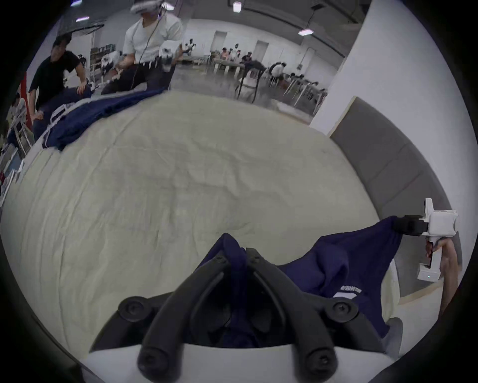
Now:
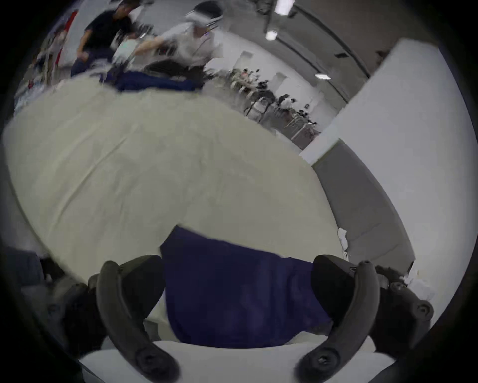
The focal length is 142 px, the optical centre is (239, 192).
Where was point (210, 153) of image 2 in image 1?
[163, 210]
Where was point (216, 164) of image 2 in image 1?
[176, 231]
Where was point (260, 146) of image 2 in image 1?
[255, 141]
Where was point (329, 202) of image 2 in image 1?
[362, 184]
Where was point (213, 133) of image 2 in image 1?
[170, 158]
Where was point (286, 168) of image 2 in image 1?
[300, 163]
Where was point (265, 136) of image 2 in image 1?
[259, 120]
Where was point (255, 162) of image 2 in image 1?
[249, 182]
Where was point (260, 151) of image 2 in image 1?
[255, 153]
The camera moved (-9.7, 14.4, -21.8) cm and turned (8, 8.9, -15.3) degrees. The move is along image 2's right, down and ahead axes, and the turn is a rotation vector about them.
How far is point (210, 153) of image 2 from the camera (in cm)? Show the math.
Same point in image 1: (163, 210)
Lens distortion: too large to triangulate
Depth by eye ≈ 43.2 cm
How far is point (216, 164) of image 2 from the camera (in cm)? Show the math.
Same point in image 1: (176, 231)
Lens distortion: too large to triangulate
Depth by eye ≈ 41.7 cm
